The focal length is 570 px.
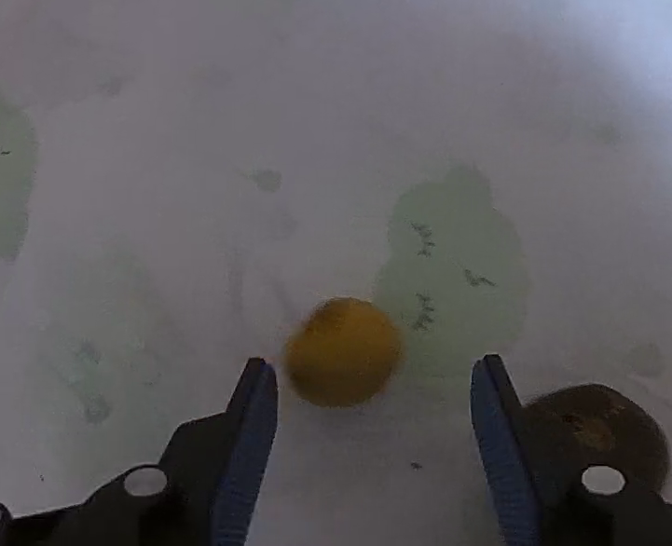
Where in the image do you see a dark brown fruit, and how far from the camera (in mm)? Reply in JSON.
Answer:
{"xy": [602, 431], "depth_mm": 121}

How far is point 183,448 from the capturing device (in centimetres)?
9.0

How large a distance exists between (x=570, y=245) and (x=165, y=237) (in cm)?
12.0

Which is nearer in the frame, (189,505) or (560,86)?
(189,505)

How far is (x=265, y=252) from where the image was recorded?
0.158 metres

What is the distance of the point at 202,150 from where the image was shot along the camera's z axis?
6.69 inches

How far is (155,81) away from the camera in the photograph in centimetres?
18.0

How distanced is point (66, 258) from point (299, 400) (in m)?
0.077

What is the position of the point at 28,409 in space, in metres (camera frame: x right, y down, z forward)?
(-0.082, 0.038, 0.135)

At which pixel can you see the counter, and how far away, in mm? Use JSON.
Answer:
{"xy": [193, 189], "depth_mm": 164}

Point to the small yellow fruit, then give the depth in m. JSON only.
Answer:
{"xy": [344, 363], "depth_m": 0.137}

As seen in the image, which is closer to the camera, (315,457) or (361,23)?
(315,457)

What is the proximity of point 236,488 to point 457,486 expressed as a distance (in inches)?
2.75

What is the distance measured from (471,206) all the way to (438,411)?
6.3 centimetres

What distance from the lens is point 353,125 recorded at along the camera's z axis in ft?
0.580

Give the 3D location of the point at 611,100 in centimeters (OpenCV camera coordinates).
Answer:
(10.3, -6.4, 19.1)

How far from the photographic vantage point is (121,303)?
14.9 cm

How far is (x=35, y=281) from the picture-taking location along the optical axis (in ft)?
0.490

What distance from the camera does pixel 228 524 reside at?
0.265 feet

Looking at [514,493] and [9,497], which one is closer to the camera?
[514,493]
